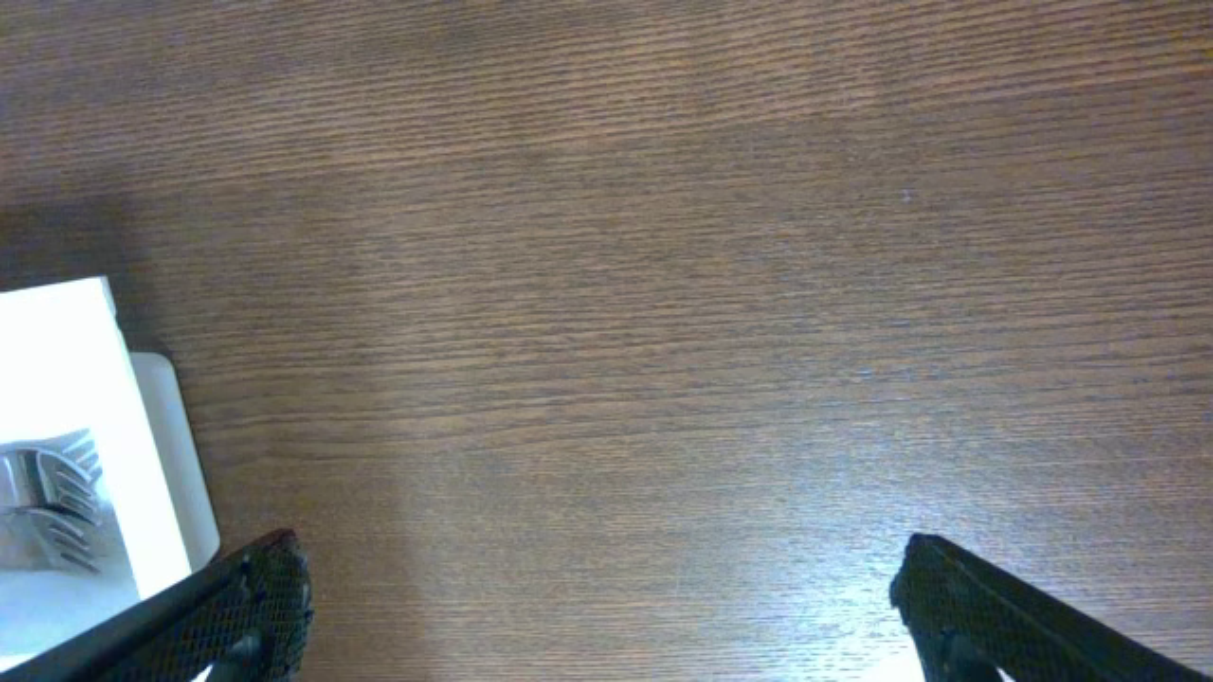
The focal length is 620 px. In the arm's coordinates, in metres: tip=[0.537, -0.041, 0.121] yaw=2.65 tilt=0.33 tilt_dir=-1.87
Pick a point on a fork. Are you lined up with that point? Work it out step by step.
Fork: pixel (44, 482)
Spot straight below the gripper: (625, 398)
Offset right in the image ≈ -0.219 m
Offset up in the image ≈ -0.036 m
Image right, in the arm's axes = (cos(yaw), sin(yaw)) = (cos(2.65), sin(2.65)) = (-0.882, 0.472)
Image up, in the arm's axes = (-sin(yaw), cos(yaw)) = (-0.472, -0.882)
Move = offset right × image right + offset up × image up = -0.219 × (-0.882, 0.472) + (-0.036) × (-0.472, -0.882) = (0.210, -0.072) m
Goal = tip + move = (0.537, -0.041) + (0.210, -0.072) = (0.747, -0.113) m
Length of the move = √(0.210² + (-0.072)²) = 0.222 m
Lined up (within 0.02 m)? 0.222 ≥ 0.02, so no
